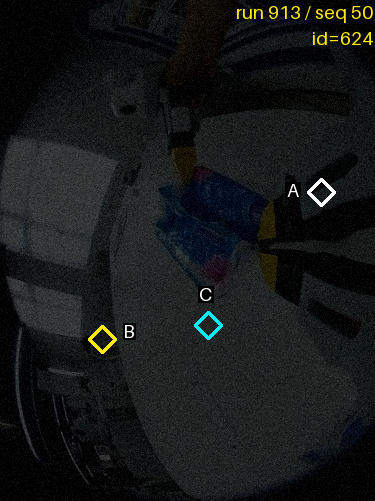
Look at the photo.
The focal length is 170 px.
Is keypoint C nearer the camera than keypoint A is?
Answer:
no
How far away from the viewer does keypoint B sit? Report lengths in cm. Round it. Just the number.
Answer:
240
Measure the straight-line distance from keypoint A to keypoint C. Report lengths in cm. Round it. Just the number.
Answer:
30
